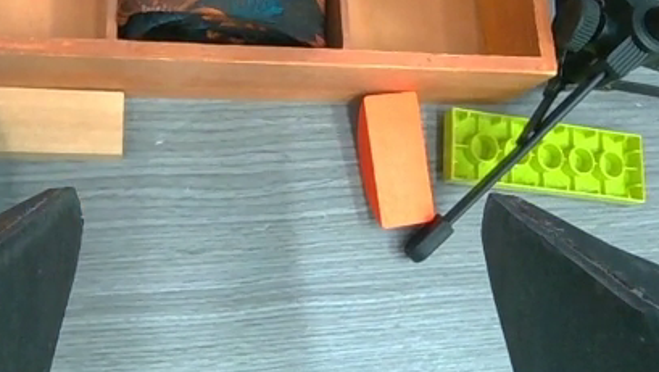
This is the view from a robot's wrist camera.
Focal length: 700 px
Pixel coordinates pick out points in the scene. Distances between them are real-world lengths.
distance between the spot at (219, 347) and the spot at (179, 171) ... 70 millimetres.
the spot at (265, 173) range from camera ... 289 millimetres.
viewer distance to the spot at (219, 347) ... 272 millimetres.
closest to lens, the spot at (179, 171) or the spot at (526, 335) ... The spot at (526, 335).
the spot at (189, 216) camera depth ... 277 millimetres.
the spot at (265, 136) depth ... 291 millimetres.
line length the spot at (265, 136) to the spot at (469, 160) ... 90 millimetres.
